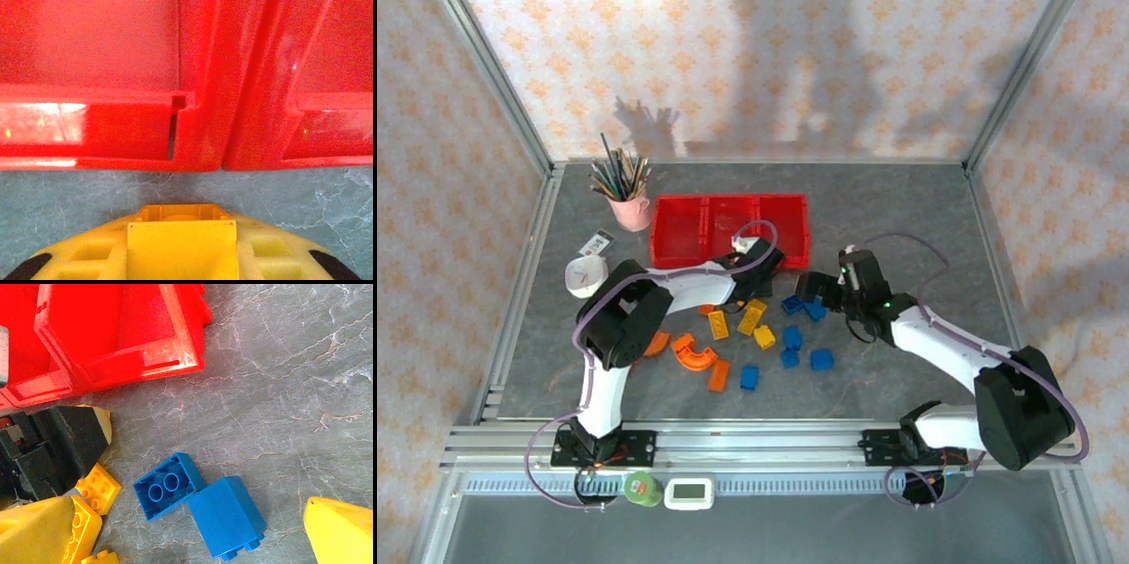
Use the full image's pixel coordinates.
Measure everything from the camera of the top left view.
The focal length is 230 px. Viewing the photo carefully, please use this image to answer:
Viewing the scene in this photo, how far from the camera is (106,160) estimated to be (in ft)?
0.215

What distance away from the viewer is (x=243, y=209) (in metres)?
0.101

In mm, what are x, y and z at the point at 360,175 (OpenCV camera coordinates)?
(84, 16, 108)

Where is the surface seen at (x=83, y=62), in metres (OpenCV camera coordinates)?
(-0.044, -0.034, 0.100)

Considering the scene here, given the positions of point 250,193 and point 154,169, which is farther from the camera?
point 250,193

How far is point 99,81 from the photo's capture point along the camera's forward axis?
3.93 inches

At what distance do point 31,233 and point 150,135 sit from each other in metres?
0.073

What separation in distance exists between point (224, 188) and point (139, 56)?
0.230 feet

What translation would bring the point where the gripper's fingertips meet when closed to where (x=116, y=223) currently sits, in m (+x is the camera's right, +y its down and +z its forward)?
(-0.025, -0.005, -0.012)

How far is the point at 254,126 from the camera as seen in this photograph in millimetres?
57

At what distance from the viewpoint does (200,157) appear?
6.5cm

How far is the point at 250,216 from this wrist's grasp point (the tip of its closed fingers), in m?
0.029

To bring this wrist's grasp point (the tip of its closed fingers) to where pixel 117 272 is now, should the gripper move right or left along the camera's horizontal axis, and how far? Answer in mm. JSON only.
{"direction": "left", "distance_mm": 18}

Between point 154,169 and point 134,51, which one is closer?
point 154,169

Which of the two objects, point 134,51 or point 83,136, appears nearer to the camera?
point 83,136

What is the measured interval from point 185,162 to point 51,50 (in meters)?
0.082

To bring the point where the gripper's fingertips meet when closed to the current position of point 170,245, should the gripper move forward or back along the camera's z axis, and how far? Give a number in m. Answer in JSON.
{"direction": "back", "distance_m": 0.028}

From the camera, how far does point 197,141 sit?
60 millimetres

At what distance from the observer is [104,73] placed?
10.0 cm

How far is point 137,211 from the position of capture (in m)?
0.097

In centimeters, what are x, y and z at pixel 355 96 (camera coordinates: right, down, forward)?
(4.6, -1.2, 6.1)

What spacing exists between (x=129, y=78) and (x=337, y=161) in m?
0.085

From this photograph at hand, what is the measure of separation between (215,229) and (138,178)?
0.144 feet

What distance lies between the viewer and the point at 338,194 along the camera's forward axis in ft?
0.347

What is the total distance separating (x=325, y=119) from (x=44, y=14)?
11.9cm
